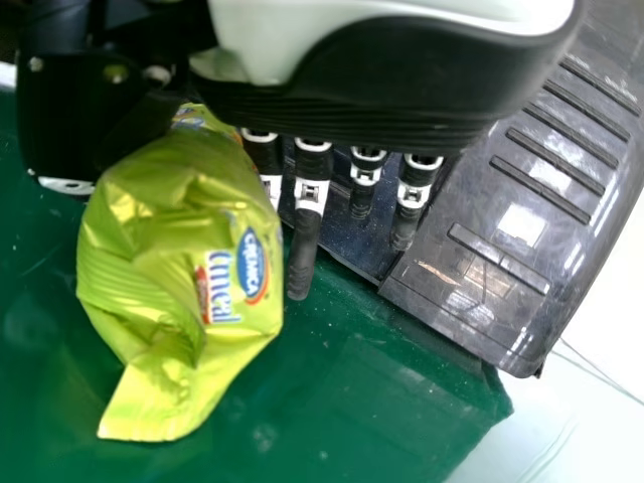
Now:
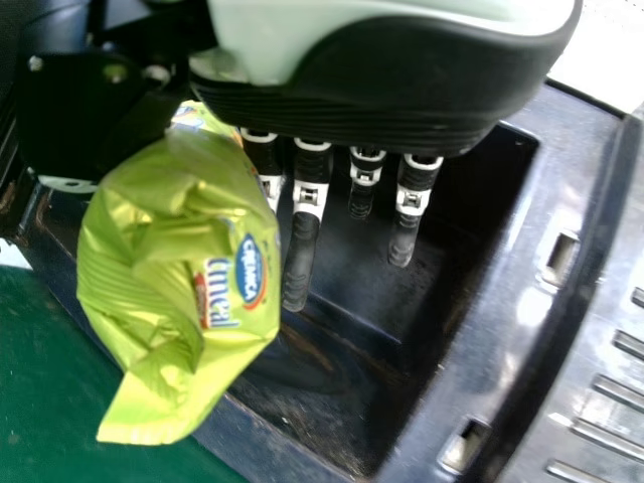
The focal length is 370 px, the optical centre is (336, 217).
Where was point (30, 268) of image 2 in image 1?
hidden
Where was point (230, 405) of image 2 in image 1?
hidden
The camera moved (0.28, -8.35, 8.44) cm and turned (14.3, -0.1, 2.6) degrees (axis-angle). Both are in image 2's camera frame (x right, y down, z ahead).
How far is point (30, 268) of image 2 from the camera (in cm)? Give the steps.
In image 1: hidden, so can't triangulate
Depth ≈ 23.3 cm
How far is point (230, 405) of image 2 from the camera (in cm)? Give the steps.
In image 1: hidden, so can't triangulate
Depth ≈ 17.7 cm
